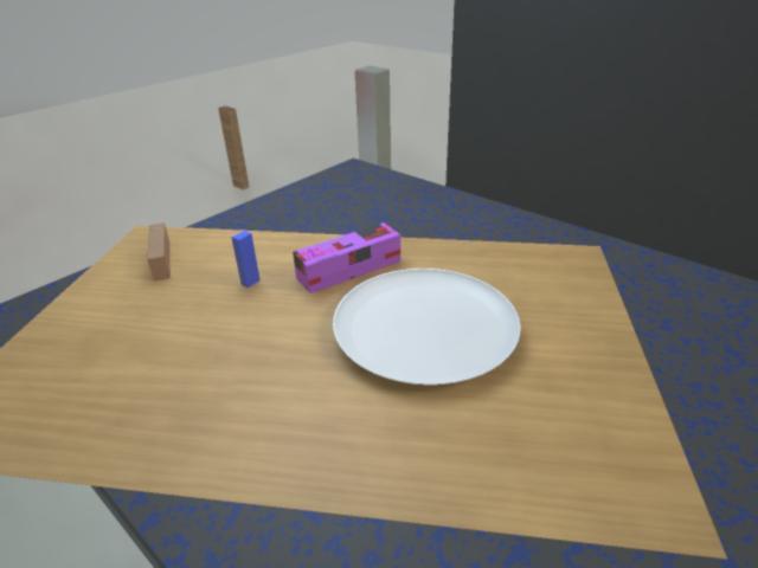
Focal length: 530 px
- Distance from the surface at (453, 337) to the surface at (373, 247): 5.0 inches
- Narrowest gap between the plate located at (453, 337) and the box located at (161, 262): 7.2 inches
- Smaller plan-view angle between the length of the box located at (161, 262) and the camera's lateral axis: 72 deg
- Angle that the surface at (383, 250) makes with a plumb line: 0 deg
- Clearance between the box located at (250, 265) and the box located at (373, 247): 1.4 inches
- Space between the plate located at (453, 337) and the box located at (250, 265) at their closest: 3.8 inches
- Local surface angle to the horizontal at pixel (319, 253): 1 deg
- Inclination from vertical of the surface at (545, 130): 0 deg
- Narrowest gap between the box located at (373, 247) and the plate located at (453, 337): 1.0 inches
